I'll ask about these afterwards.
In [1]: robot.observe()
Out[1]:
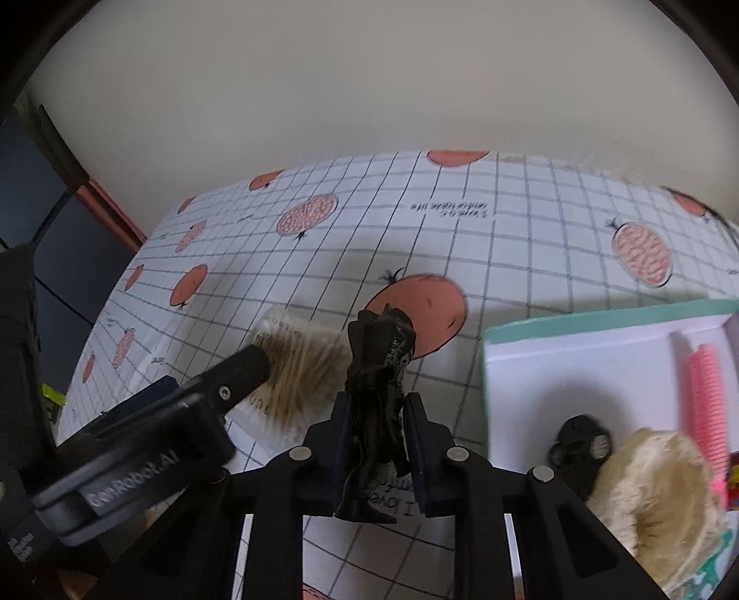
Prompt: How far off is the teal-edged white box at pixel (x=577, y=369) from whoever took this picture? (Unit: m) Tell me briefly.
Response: 0.126 m, roughly.

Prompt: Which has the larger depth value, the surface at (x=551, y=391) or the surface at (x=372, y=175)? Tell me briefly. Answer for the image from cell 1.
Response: Looks like the surface at (x=372, y=175).

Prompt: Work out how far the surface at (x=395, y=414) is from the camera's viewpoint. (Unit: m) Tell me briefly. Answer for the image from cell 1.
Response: About 0.108 m.

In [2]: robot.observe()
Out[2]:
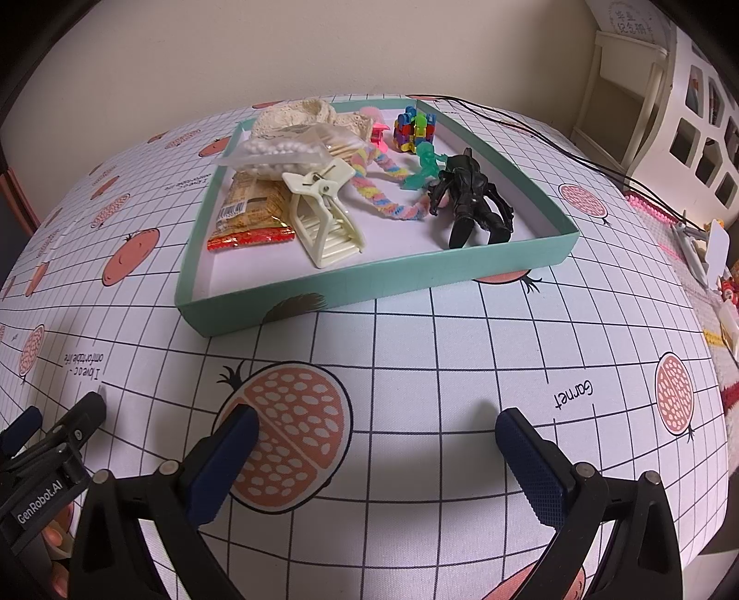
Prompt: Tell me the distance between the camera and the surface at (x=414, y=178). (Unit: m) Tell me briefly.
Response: I'd estimate 0.193 m.

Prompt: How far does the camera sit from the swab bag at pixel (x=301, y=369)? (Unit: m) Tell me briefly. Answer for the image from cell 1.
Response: 0.150 m from the camera.

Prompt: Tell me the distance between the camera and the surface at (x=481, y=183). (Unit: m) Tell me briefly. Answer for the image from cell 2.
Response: Around 0.164 m.

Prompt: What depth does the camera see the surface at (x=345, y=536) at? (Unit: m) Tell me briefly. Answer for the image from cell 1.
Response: I'd estimate 0.123 m.

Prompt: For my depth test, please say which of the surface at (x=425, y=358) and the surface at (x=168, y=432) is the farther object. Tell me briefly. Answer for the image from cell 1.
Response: The surface at (x=425, y=358) lies farther out.

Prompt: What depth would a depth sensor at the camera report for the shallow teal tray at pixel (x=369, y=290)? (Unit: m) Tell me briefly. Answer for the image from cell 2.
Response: Maybe 0.136 m.

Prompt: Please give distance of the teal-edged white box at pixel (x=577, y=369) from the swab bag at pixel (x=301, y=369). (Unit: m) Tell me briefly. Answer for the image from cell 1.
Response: Close to 0.153 m.

